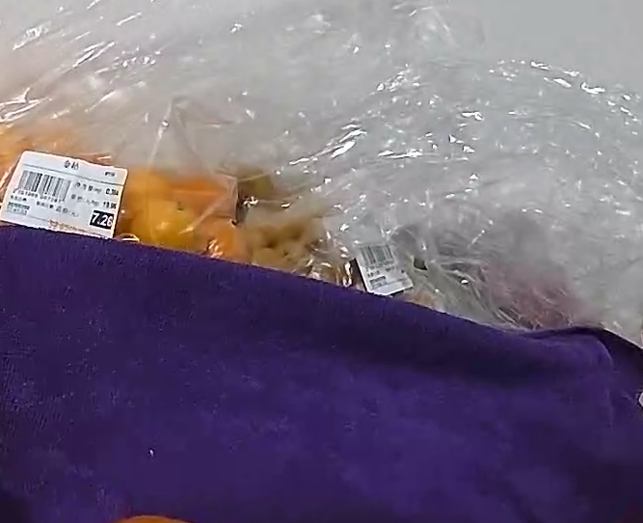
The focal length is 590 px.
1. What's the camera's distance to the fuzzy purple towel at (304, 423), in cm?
21 centimetres.
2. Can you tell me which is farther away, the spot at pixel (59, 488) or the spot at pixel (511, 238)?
The spot at pixel (511, 238).
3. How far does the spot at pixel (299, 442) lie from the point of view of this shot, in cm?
20 centimetres.
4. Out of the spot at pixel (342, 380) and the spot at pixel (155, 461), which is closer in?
The spot at pixel (155, 461).
